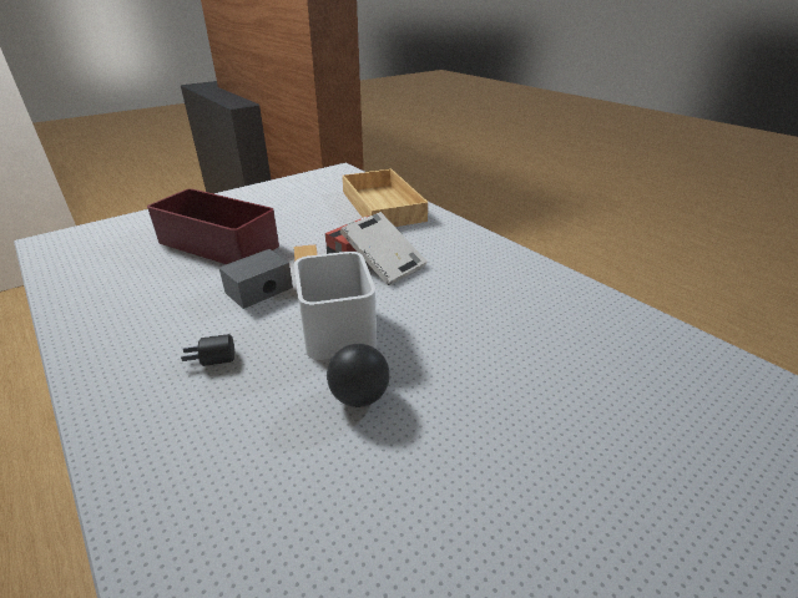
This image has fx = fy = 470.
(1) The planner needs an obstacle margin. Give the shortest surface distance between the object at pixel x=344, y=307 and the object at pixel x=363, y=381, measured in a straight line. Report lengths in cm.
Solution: around 3.3 cm
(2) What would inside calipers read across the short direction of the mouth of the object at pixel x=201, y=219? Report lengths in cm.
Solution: around 7.3 cm
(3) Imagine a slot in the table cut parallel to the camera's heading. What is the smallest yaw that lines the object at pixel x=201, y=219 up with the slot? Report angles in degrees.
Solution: around 63°
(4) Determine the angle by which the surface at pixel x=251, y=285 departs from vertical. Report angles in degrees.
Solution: around 1°
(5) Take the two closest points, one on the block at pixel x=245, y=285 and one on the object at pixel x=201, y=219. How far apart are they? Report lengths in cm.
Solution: around 3.8 cm
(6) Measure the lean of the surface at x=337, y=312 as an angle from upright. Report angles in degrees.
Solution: around 0°
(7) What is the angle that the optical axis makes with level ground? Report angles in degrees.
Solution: around 34°
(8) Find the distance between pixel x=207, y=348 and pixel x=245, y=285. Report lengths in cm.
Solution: around 10.4 cm
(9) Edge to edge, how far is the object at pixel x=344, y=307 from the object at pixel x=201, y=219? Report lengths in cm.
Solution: around 13.7 cm
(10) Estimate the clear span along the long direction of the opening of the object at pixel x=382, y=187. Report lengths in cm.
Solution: around 16.3 cm
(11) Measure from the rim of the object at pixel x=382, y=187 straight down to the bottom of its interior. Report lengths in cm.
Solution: around 3.1 cm
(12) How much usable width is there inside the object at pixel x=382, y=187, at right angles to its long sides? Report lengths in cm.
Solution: around 8.9 cm
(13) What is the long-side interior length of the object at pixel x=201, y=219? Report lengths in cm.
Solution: around 16.2 cm
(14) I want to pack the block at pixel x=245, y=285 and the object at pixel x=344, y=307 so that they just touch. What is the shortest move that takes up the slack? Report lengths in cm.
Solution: around 5.2 cm
